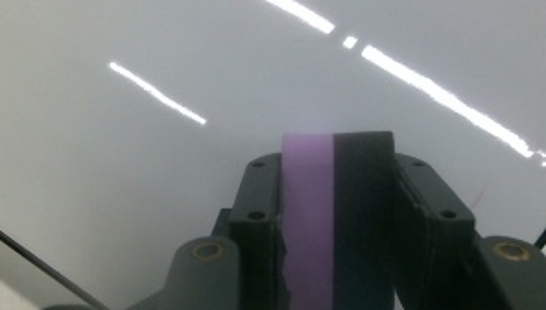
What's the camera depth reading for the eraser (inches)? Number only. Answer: 4.0
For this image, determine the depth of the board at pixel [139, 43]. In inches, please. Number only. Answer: 5.9
